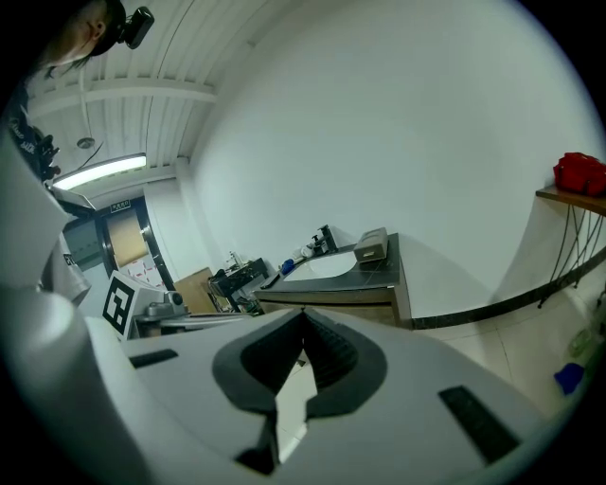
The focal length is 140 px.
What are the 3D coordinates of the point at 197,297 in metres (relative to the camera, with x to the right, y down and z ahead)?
(-1.646, 0.888, 1.827)

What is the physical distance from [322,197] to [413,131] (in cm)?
63.6

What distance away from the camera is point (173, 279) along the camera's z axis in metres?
1.753

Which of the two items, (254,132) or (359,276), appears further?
(254,132)

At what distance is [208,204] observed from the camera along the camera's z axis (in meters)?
1.840

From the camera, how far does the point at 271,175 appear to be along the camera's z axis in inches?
41.69

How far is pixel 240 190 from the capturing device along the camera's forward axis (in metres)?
1.335

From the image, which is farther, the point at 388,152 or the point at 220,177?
the point at 220,177

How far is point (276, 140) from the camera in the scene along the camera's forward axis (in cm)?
94.0

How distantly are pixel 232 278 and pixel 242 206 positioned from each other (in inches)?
28.24

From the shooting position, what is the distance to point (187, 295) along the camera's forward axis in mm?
1734

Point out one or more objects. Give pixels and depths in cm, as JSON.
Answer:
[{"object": "box", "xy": [372, 244], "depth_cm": 51.4}]

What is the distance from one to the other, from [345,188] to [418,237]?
49.4 centimetres

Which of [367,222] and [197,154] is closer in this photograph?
[367,222]

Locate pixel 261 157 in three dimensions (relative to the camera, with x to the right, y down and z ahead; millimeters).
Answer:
(-346, -685, 1058)

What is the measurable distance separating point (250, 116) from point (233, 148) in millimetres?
366

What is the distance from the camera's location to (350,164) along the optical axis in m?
0.731

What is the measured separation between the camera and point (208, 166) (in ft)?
5.222
